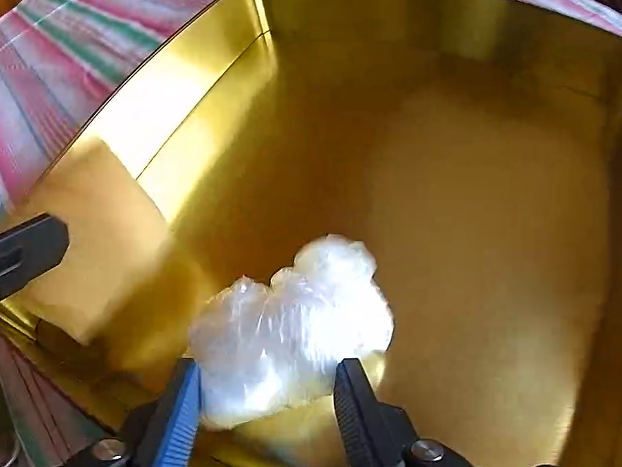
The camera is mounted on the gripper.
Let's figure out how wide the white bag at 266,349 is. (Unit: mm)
About 35 mm

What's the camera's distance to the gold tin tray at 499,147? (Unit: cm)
About 19.4 cm

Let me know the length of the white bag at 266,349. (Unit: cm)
About 5.7 cm

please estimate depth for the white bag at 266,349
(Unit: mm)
About 113 mm

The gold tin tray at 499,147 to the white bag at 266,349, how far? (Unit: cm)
About 16.9 cm

